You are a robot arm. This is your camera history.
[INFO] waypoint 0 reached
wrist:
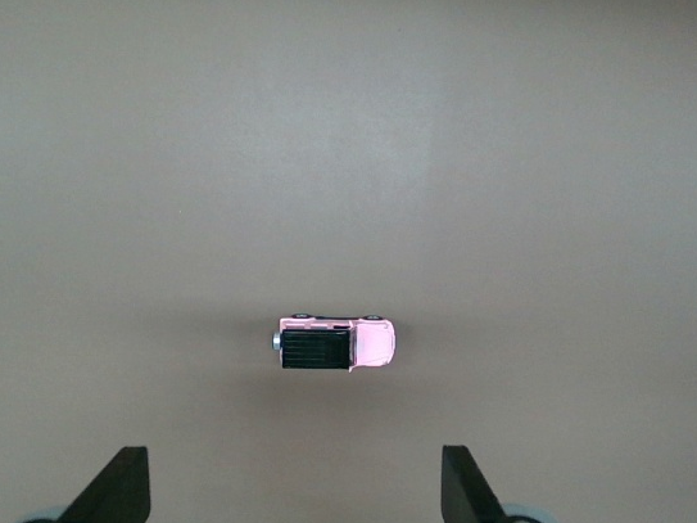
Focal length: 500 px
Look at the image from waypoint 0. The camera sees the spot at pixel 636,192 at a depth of 55.9 centimeters.
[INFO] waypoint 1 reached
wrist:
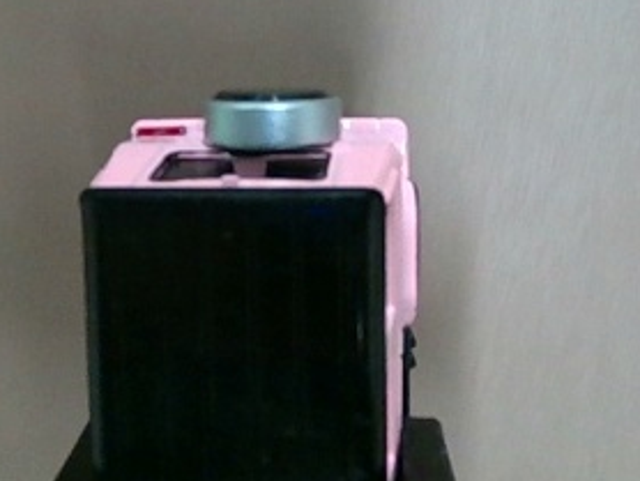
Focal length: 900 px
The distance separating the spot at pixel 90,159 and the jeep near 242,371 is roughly 8.9 centimeters.
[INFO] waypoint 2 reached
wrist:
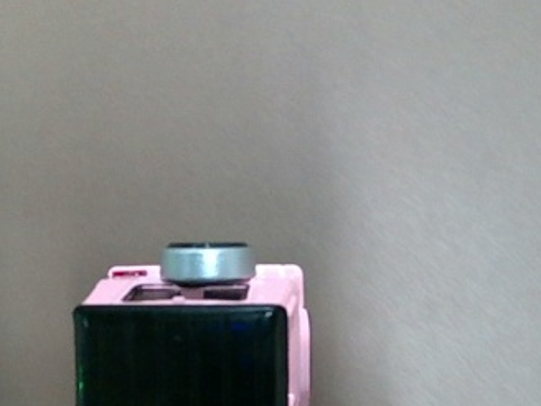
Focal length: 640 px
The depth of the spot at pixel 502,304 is 17.8 centimeters.
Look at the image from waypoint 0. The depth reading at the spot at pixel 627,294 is 57.0 centimeters.
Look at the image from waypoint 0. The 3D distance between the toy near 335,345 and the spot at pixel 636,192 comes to 37.1 centimeters.
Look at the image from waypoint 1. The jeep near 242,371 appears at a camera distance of 11.8 centimeters.
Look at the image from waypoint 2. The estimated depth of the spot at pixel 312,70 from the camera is 18.9 centimeters.
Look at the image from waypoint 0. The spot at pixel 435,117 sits 54.4 centimeters from the camera.
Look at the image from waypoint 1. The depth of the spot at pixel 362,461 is 12.0 centimeters.
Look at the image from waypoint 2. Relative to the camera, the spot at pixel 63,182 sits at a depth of 18.8 centimeters.
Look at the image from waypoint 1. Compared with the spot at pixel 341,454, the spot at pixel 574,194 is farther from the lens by 6.9 centimeters.
